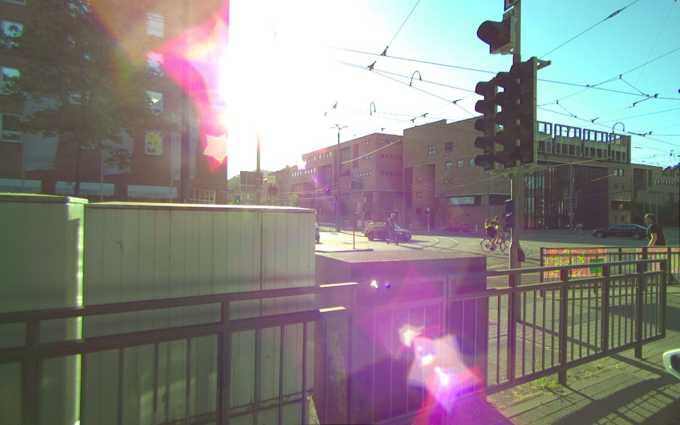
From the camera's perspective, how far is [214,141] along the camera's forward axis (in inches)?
1073

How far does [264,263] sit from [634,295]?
31.4 ft

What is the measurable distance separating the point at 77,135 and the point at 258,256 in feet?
22.6

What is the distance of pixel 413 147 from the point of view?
7512cm

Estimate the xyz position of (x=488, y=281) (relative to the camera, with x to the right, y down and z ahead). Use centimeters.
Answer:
(374, 162, 890)

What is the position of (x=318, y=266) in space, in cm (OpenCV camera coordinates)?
(-78, 158, 1123)

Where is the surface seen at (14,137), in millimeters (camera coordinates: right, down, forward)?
(-20390, -4657, 21674)

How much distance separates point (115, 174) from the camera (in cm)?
2403

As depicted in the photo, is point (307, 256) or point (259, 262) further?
point (307, 256)

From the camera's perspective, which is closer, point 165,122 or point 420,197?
point 165,122

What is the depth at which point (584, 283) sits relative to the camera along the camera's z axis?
28.2 ft

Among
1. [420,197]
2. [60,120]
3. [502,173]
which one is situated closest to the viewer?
[502,173]

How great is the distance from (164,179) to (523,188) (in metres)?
61.7

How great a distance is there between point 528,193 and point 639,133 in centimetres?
5371

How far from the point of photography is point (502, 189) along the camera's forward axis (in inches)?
2475

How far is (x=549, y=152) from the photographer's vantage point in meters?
69.1

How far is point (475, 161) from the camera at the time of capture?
214 inches

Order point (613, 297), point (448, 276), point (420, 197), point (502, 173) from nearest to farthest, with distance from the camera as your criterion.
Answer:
point (502, 173) < point (613, 297) < point (448, 276) < point (420, 197)

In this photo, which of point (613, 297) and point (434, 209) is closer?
point (613, 297)

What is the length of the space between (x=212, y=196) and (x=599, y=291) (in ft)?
91.7

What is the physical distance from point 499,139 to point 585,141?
8336 cm

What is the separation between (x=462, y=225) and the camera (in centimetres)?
5090

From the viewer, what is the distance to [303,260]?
42.1 feet
